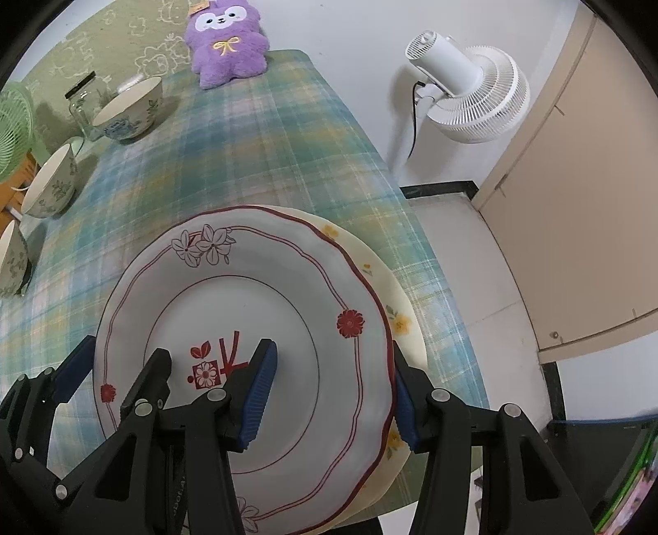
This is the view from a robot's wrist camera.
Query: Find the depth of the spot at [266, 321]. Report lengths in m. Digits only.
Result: 0.137
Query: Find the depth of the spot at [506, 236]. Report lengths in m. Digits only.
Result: 0.977
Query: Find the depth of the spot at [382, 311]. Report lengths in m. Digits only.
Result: 0.103
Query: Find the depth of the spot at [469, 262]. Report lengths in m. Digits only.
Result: 1.011
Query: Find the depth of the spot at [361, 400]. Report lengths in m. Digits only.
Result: 0.093
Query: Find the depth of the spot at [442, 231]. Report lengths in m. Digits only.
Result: 1.062
